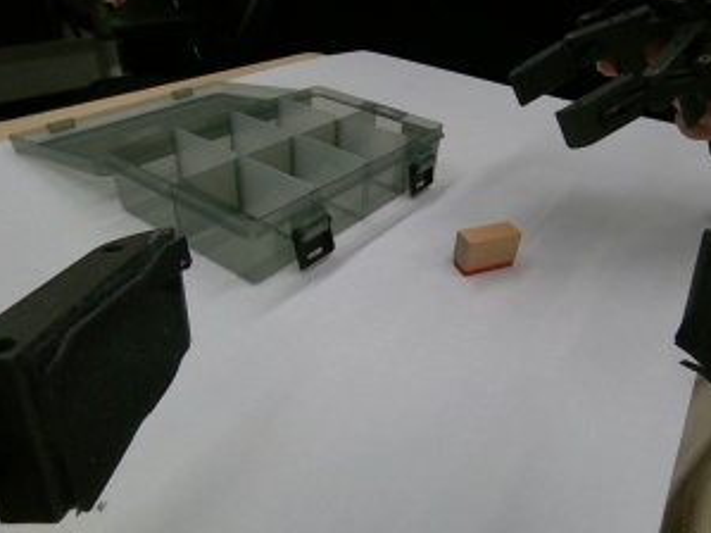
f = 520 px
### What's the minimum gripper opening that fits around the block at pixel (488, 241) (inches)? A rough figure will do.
About 1 in.

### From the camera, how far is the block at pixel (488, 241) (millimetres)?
Looks like 297 mm.

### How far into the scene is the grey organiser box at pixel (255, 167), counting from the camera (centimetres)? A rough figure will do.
Approximately 31 cm.

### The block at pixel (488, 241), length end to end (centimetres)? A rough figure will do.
Probably 4 cm.

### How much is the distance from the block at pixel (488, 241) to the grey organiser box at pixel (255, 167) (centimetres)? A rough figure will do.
About 14 cm, straight-line.

